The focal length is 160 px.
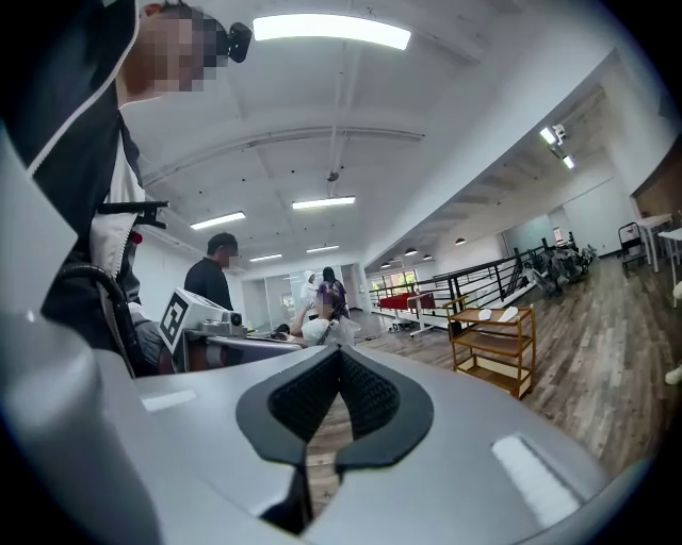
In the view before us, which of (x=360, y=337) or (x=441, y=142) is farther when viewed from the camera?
(x=360, y=337)

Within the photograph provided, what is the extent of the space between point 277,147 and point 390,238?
3.499m

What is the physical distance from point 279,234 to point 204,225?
3.279 m

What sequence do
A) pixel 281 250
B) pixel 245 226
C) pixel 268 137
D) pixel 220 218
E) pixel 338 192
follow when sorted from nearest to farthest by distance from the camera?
pixel 268 137
pixel 220 218
pixel 338 192
pixel 245 226
pixel 281 250

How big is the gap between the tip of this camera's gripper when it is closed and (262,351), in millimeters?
78

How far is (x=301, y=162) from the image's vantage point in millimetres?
2741

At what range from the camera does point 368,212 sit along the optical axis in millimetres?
5435

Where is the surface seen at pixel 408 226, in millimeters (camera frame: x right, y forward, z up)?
(1488, 3410, 880)

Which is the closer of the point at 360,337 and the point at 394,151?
the point at 394,151

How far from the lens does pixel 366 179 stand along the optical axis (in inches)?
144.30

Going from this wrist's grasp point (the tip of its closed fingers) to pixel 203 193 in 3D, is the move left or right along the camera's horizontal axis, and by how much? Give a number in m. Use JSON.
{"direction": "left", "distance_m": 3.022}

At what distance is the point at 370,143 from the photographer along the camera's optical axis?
253.3 centimetres

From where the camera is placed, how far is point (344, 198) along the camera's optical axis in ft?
9.510

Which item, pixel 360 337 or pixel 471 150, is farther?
pixel 360 337

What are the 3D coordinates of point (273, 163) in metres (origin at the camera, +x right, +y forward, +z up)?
(-1.291, 2.588, 1.913)

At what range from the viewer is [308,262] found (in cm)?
661.2

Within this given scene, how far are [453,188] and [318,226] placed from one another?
15.149ft

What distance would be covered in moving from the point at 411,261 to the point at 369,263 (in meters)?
2.193

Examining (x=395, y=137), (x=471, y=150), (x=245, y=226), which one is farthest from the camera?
(x=245, y=226)

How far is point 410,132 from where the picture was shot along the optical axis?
6.989 ft

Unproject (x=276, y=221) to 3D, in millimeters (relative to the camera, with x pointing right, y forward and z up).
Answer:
(-2093, 4829, 1385)

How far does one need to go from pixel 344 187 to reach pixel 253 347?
4263 mm

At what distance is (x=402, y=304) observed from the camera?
2.910 m

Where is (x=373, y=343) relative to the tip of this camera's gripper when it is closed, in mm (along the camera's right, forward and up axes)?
(625, 2870, -1495)

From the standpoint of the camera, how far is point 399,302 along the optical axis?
9.952 ft

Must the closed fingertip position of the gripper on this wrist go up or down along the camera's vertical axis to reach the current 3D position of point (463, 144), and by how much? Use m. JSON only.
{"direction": "up", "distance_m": 1.720}

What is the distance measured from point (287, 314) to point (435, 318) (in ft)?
17.333
